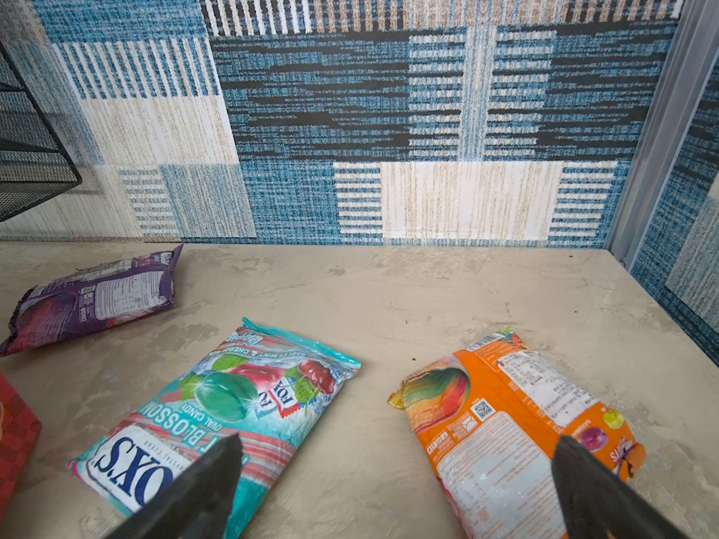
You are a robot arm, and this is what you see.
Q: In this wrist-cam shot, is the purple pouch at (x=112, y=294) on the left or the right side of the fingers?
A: left
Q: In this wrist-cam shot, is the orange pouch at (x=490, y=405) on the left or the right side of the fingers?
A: right
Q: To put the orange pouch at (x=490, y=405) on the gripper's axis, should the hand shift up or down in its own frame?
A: down
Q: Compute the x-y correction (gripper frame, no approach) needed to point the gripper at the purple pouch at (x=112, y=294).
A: 29.8 cm to the left, 7.8 cm down
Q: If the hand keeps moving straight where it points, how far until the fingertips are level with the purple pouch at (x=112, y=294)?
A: 23.4 cm
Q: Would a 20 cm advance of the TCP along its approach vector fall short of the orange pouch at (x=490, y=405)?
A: no
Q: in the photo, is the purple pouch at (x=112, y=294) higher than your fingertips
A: yes
